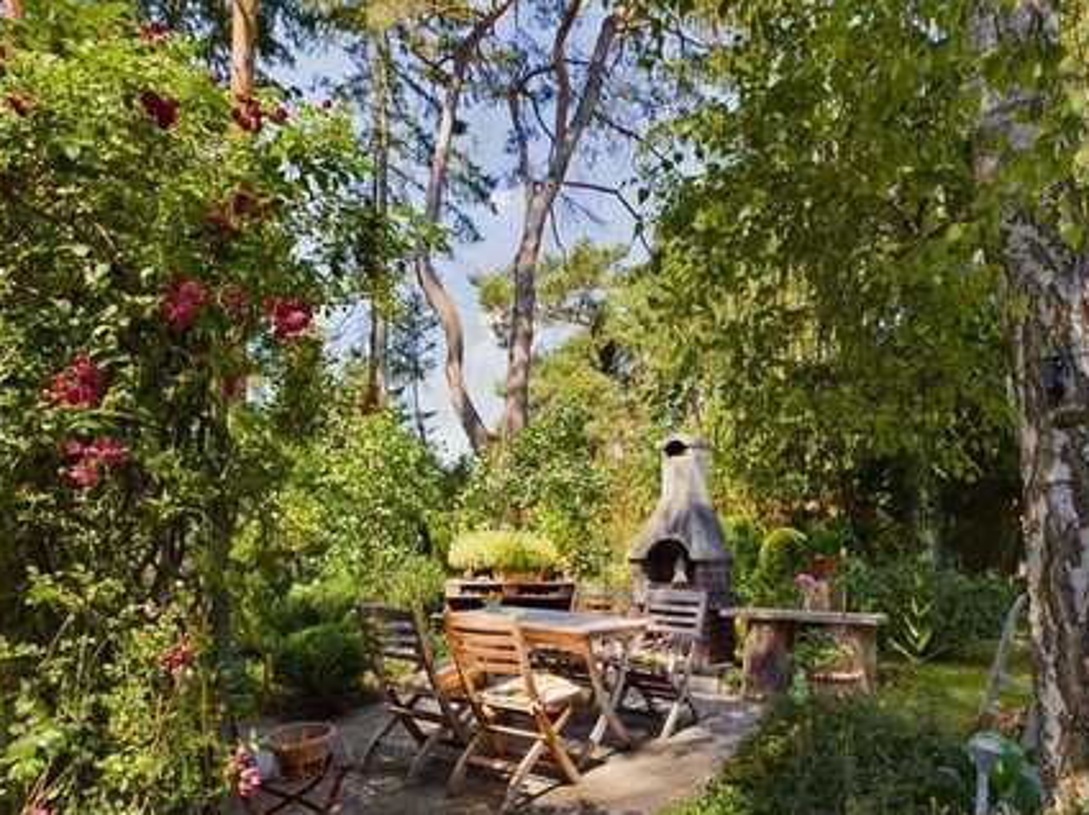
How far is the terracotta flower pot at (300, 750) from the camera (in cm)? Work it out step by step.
Opposite edges: (262, 740), (338, 740)
Actual size ≈ 33.2 cm
Size in pixels = 338 − 262 = 76 px
Focal length ≈ 700 px
Distance = focal length × actual size / size in pixels = 700 × 33.2 / 76 = 305.8 cm
